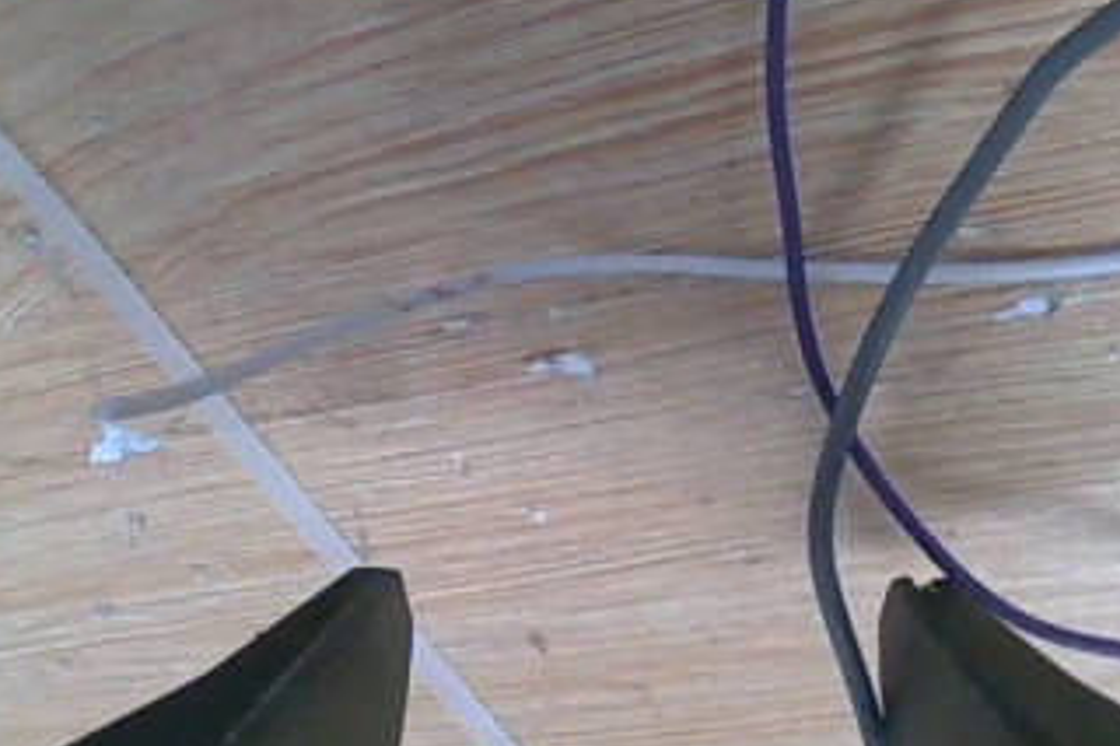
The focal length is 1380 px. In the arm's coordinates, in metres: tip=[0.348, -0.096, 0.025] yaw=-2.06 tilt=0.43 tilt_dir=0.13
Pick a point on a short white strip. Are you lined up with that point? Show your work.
Short white strip: at (61, 225)
Spot straight below the gripper: (629, 514)
Gap right in the image ~ -0.072 m
Gap up in the image ~ 0.031 m
Image right, in the arm's axes = (cos(yaw), sin(yaw)) = (cos(-2.06), sin(-2.06)) = (-0.470, -0.883)
Image up, in the arm's axes = (-sin(yaw), cos(yaw)) = (0.883, -0.470)
Move = gap right * image right + gap up * image up = -0.072 * (-0.470, -0.883) + 0.031 * (0.883, -0.470) = (0.061, 0.049) m
New position = tip + move = (0.348, -0.096) + (0.061, 0.049) = (0.409, -0.047) m
Distance to move = sqrt(0.061**2 + 0.049**2) = 0.078 m
Lined up (within 0.02 m)? 0.078 >= 0.02, so no
